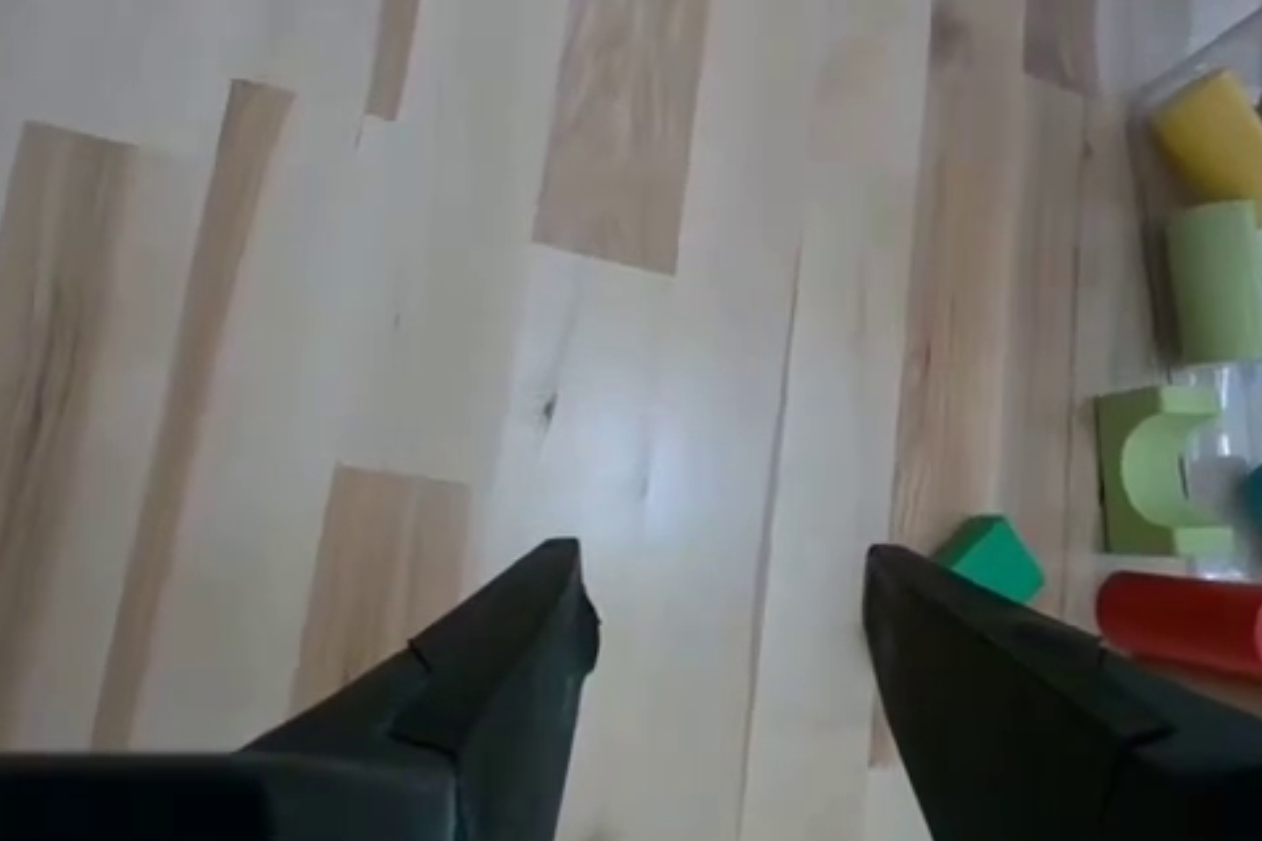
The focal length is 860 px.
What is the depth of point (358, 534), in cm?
22.9
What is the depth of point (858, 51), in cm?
30.3
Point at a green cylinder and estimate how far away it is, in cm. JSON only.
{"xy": [1218, 272], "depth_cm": 31.8}
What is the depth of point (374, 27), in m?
0.244
